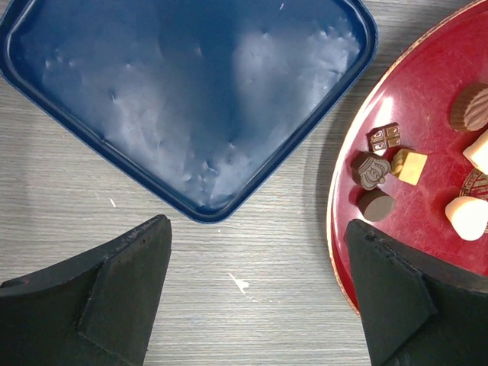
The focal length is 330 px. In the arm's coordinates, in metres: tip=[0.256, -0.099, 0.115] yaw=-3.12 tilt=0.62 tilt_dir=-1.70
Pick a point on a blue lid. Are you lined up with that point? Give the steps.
Blue lid: at (184, 100)
Spot straight below the gripper: (245, 173)
Offset right in the image ~ -0.041 m
Offset up in the image ~ 0.054 m
Image right, in the arm's axes = (cos(yaw), sin(yaw)) = (cos(-3.12), sin(-3.12)) = (-1.000, -0.022)
Image up, in the arm's axes = (-sin(yaw), cos(yaw)) = (0.022, -1.000)
Move = offset right * image right + offset up * image up = -0.041 * (-1.000, -0.022) + 0.054 * (0.022, -1.000) = (0.042, -0.053) m
New position = tip + move = (0.256, -0.099) + (0.042, -0.053) = (0.298, -0.152) m
Length of the move = sqrt(0.042**2 + (-0.053)**2) = 0.068 m
Lined up (within 0.02 m)? 0.068 >= 0.02, so no
